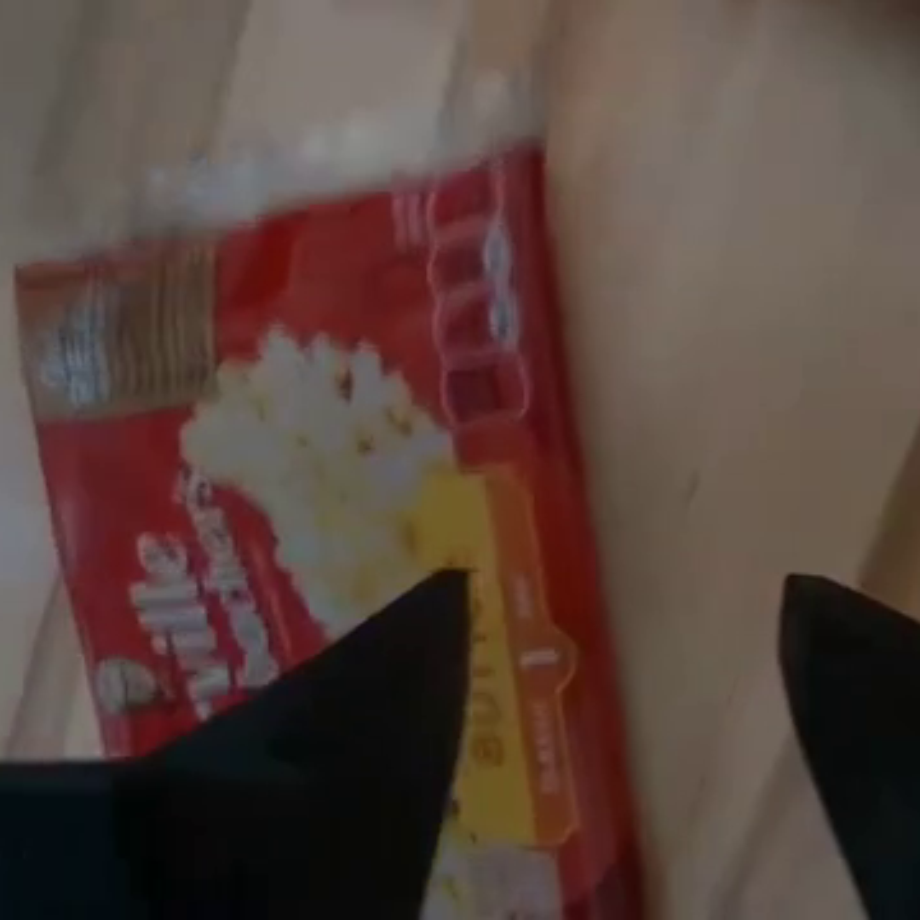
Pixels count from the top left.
1. Camera-to-red popcorn packet located at column 295, row 379 range?
147 millimeters.
2. Gripper needs to face the red popcorn packet located at column 295, row 379. What's the shift across and up/down?
Left 57 millimeters, up 20 millimeters.
